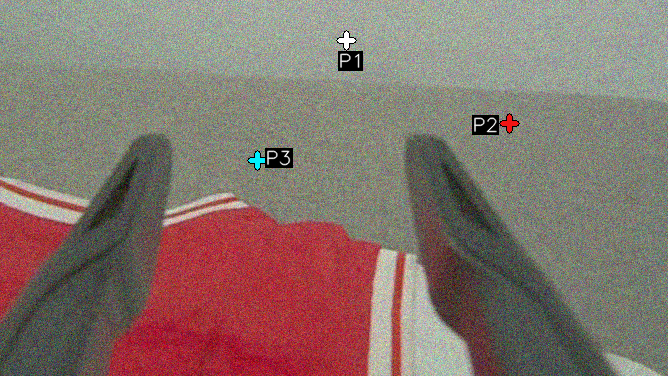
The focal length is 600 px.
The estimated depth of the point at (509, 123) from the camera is 407 millimeters.
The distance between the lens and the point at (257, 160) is 343 millimeters.
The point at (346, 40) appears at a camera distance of 592 millimeters.
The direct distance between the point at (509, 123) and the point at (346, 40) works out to 237 millimeters.
